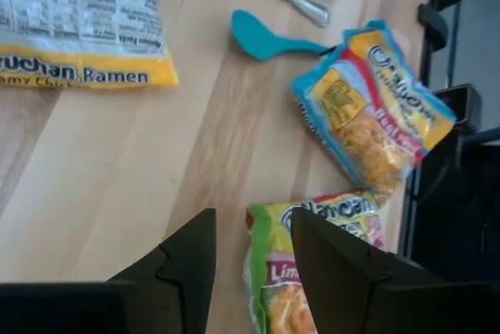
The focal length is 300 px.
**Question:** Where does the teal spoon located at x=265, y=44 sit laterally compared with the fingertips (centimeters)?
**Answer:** 1.8cm to the right.

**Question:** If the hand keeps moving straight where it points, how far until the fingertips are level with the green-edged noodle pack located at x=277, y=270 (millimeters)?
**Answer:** Approximately 57mm.

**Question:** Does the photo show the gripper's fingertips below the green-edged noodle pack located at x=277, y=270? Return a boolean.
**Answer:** False.

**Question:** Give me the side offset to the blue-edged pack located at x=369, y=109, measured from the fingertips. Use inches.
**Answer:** 3.8in to the right.

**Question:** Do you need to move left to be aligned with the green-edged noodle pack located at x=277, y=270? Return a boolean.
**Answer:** False

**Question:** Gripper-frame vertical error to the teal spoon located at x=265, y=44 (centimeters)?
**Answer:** 6.7cm up.

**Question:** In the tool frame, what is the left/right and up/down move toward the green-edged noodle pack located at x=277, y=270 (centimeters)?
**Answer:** 1.8cm to the right, 6.7cm down.

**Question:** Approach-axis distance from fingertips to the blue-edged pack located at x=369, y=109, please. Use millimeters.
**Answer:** Approximately 140mm.

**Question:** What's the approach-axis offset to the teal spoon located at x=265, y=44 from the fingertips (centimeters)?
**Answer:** Approximately 17.1cm.

